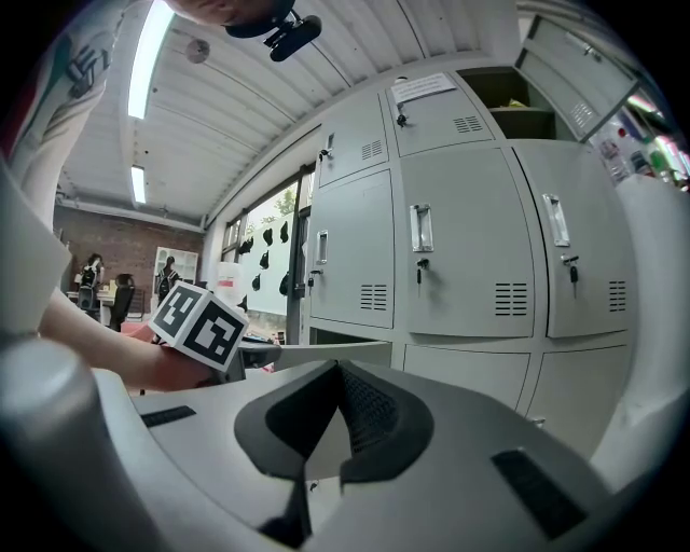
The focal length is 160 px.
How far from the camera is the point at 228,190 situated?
2.276 m

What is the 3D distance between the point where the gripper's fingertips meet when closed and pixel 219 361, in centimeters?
12.4

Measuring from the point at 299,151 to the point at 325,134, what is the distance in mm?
1293

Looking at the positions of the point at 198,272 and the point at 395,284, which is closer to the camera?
the point at 395,284

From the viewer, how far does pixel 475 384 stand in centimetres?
23.1

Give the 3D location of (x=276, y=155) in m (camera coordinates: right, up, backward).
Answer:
(-0.780, 1.509, -1.600)

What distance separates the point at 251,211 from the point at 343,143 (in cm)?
265.0

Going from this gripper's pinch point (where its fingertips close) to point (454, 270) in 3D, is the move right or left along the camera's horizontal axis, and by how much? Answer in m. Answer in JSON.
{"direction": "right", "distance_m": 0.224}

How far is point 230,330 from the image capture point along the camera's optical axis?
150 millimetres

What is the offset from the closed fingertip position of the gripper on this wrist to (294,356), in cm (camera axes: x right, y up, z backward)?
(-6.9, -7.0, -14.0)

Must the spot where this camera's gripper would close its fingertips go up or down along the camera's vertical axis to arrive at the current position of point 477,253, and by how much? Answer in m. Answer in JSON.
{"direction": "up", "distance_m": 0.104}

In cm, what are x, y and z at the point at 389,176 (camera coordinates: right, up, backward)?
(12.8, 27.8, -37.9)

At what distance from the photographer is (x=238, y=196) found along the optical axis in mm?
2186

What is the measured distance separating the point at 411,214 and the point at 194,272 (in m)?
4.266

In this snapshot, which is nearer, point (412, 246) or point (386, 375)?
point (386, 375)

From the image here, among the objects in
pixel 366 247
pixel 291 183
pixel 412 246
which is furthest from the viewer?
pixel 291 183

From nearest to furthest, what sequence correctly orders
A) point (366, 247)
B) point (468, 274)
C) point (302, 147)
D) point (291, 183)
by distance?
1. point (468, 274)
2. point (366, 247)
3. point (302, 147)
4. point (291, 183)

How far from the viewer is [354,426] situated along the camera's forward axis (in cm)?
8.2

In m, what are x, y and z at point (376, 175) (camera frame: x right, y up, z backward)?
(0.099, 0.295, -0.401)

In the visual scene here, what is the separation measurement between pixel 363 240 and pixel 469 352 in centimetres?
34.4

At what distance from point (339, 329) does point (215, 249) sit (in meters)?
3.672

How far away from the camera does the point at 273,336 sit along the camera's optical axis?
149.9 cm

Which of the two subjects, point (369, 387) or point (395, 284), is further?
point (395, 284)

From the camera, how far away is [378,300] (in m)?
0.373

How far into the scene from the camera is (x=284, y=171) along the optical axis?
1.785 meters

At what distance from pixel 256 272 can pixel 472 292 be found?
2.376 m

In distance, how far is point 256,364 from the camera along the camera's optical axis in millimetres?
193
